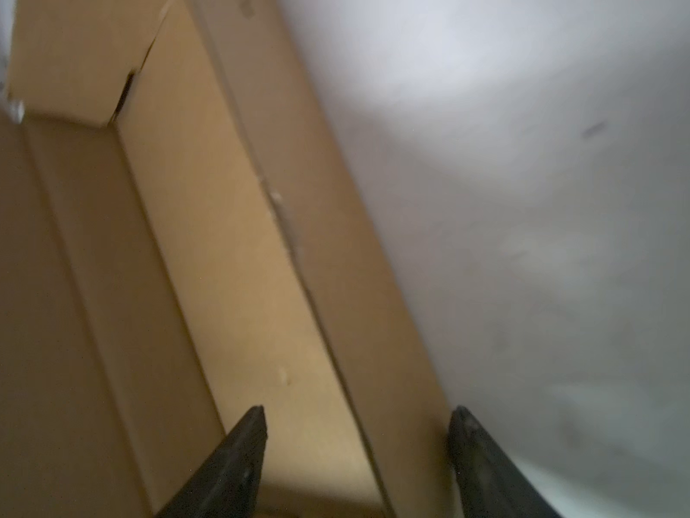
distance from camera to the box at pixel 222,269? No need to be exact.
14 cm from the camera.
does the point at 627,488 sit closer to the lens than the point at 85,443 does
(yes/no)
yes
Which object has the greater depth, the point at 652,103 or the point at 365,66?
The point at 365,66, by depth.
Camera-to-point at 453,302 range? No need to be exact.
Estimated at 10 cm.
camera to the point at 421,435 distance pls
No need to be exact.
Approximately 9 cm.
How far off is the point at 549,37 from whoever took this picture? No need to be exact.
It's 7 cm away.
